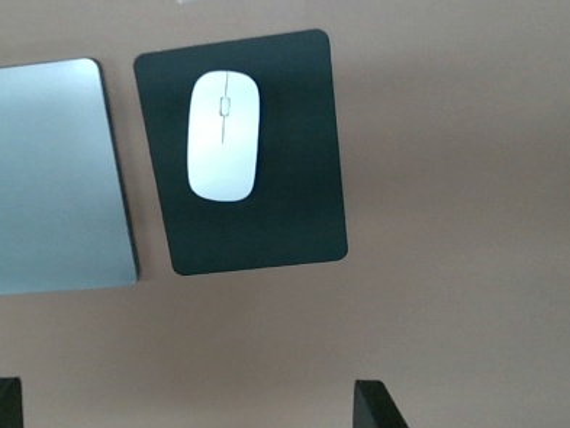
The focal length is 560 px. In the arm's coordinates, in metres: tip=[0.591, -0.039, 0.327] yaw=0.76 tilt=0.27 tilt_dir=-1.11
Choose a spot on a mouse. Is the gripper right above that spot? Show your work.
Mouse: pixel (225, 95)
Spot straight below the gripper: (242, 123)
Offset right in the image ≈ -0.014 m
Offset up in the image ≈ 0.023 m
Image right, in the arm's axes = (cos(yaw), sin(yaw)) = (cos(0.76), sin(0.76)) = (0.725, 0.689)
Image up, in the arm's axes = (-sin(yaw), cos(yaw)) = (-0.689, 0.725)
Move = offset right × image right + offset up × image up = -0.014 × (0.725, 0.689) + 0.023 × (-0.689, 0.725) = (-0.026, 0.007) m
Target = tip + move = (0.591, -0.039) + (-0.026, 0.007) = (0.565, -0.032) m
Distance to move = √((-0.026)² + 0.007²) = 0.027 m
Lined up (within 0.02 m)? 0.027 ≥ 0.02, so no
